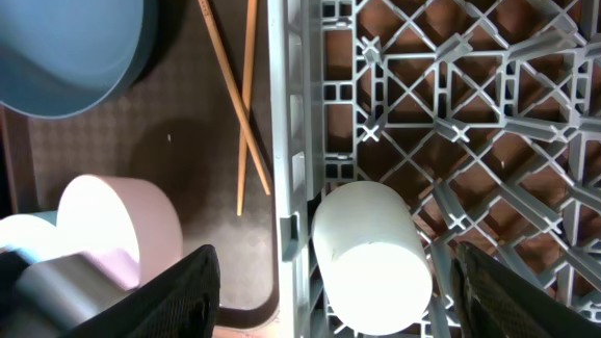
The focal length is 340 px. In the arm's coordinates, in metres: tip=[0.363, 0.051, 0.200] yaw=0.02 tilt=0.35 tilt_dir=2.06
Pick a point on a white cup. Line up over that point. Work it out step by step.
White cup: pixel (368, 249)
Where the gripper would land: (369, 163)
Error right in the picture ~ 0.006 m
Error up in the picture ~ -0.027 m
Picture right, in the arm's axes = (cos(yaw), sin(yaw)) = (cos(0.02), sin(0.02)) = (1.000, 0.020)
Picture up, in the arm's axes = (-sin(yaw), cos(yaw)) = (-0.020, 1.000)
Move = error right * picture right + error up * picture up = 0.006 * (1.000, 0.020) + (-0.027) * (-0.020, 1.000) = (0.007, -0.027) m
New position = tip + move = (0.363, 0.051) + (0.007, -0.027) = (0.370, 0.024) m
Length of the move = sqrt(0.007**2 + (-0.027)**2) = 0.028 m
Lined up before moving (within 0.02 m)? 0.028 >= 0.02, so no
